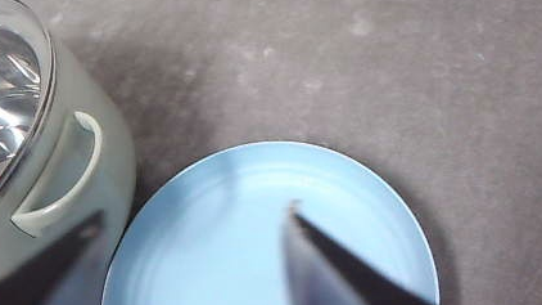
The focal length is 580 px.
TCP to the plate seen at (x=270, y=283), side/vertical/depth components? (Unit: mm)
47 mm right, 158 mm down and 183 mm forward in the gripper frame.
